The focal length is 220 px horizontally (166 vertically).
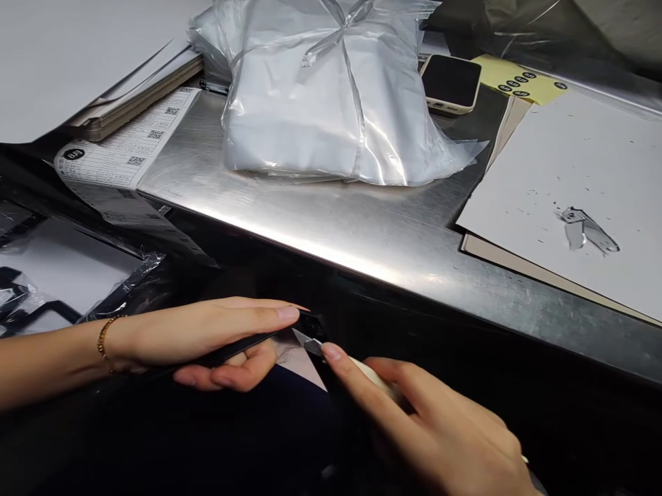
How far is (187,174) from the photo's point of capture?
17.6cm

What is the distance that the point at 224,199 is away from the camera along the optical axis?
180mm

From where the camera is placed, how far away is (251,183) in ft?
0.649

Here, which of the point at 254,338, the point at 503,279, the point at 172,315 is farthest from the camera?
the point at 503,279

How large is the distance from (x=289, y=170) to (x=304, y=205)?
0.045m

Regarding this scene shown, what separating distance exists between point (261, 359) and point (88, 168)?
0.845 feet

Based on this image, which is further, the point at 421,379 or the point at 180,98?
the point at 180,98

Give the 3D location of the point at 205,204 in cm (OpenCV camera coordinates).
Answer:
(-10.8, -5.2, 17.0)

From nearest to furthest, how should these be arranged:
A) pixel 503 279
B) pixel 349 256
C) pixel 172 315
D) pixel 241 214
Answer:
pixel 172 315, pixel 241 214, pixel 349 256, pixel 503 279

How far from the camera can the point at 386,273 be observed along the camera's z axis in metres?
0.207

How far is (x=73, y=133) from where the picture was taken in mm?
140

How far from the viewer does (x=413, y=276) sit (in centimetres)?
21.6

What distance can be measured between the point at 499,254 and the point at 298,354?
359mm

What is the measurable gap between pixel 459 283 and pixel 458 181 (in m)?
0.144

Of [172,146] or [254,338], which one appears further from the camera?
[172,146]

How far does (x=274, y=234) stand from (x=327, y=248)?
0.047 m

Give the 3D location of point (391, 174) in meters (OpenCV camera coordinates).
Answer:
(0.053, -0.091, 0.235)

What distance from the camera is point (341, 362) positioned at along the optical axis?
140 millimetres

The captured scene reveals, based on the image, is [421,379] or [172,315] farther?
[421,379]

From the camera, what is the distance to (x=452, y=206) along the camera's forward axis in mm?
263

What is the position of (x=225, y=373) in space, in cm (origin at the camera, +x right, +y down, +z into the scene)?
(-5.2, 8.6, 10.3)

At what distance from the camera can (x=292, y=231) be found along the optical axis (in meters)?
0.191

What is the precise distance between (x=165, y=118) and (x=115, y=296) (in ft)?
0.953
